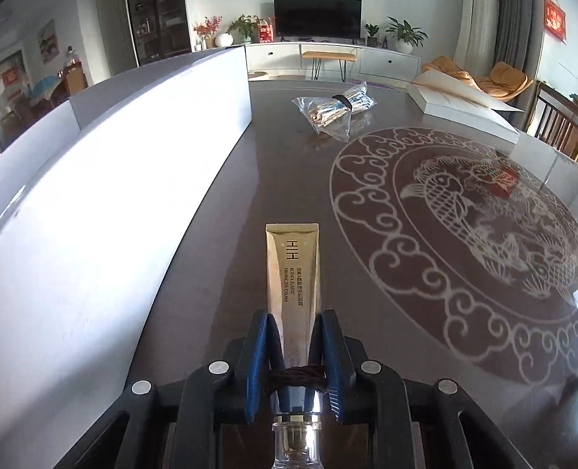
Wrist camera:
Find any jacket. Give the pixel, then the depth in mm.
I'd need a view that shows the jacket, and this one doesn't.
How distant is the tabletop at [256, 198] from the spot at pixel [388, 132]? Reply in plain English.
The estimated distance from the tabletop at [256, 198] to the spot at pixel [388, 132] is 199 mm.
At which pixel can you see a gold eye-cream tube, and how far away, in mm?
[292, 274], 111 mm
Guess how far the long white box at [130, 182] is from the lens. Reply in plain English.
The range from the camera to the long white box at [130, 182] is 108 mm.
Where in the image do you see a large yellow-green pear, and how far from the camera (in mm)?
I can't tell, because I don't see any large yellow-green pear.
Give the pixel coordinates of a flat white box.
[461, 108]
